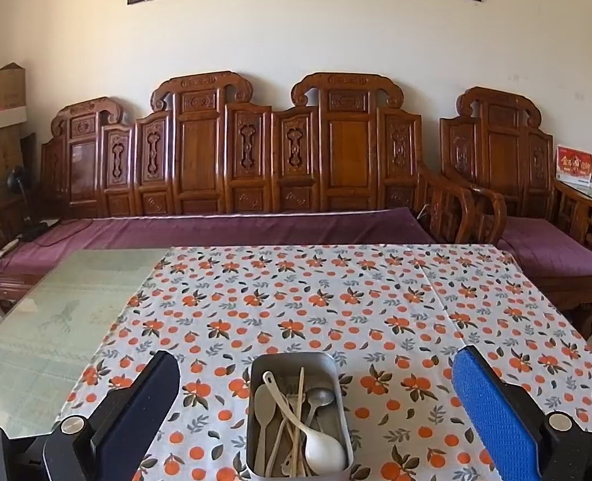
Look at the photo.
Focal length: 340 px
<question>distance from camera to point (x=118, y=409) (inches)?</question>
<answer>approximately 3.0 in</answer>
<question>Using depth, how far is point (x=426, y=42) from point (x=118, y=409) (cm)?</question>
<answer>approximately 178.0 cm</answer>
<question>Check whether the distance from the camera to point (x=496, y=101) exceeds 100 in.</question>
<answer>no</answer>
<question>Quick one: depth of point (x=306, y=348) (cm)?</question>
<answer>approximately 57.3 cm</answer>
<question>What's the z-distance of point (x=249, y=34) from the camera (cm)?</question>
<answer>approximately 141.1 cm</answer>
